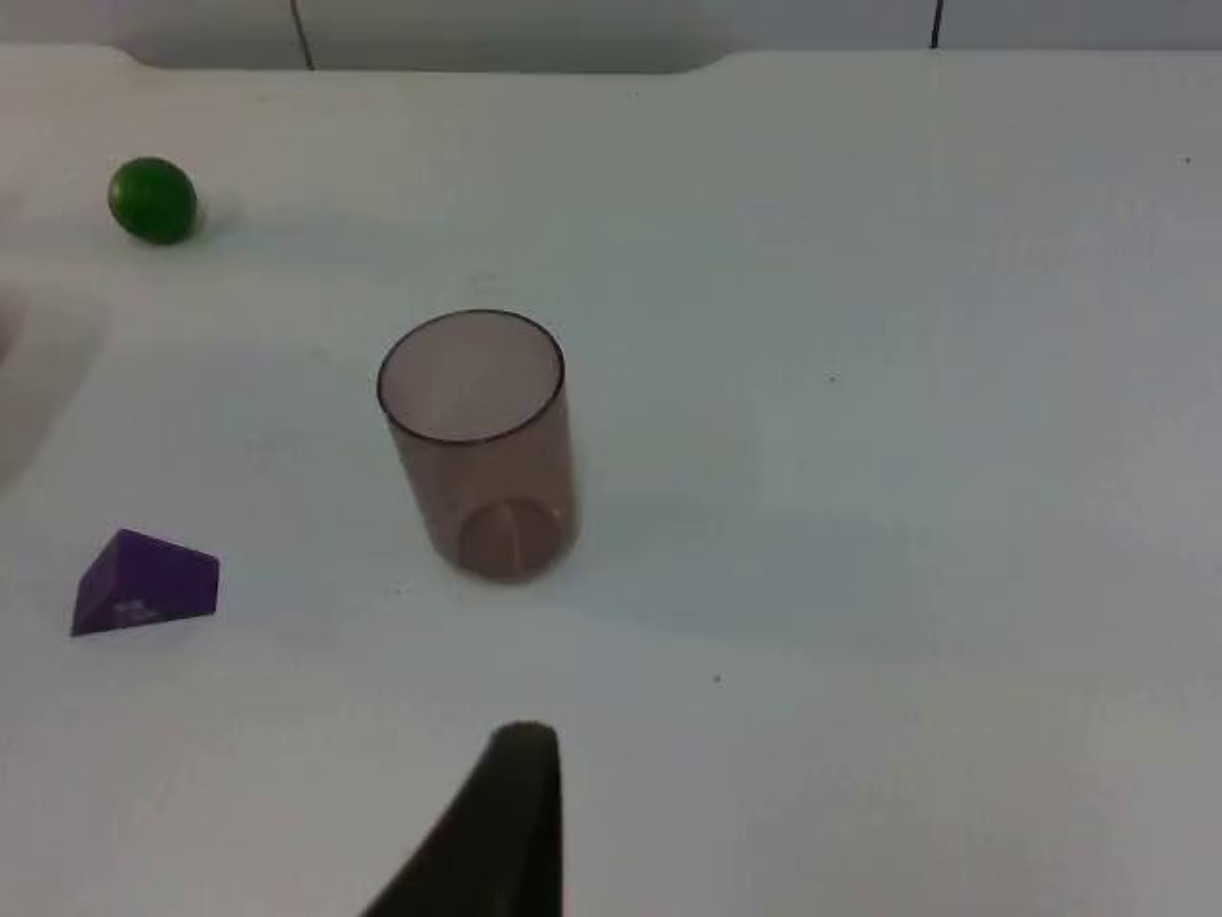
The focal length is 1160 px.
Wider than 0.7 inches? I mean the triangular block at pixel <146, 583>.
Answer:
yes
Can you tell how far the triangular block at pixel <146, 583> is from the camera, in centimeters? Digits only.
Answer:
46.5
